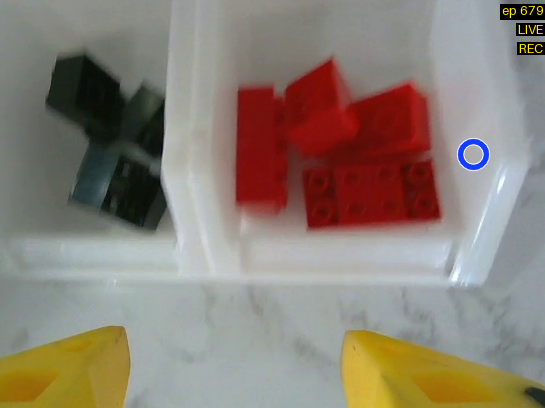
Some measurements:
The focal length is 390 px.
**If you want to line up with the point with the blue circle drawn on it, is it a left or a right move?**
right

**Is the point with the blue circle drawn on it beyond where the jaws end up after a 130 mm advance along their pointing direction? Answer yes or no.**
no

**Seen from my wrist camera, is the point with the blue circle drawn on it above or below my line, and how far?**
26 mm up

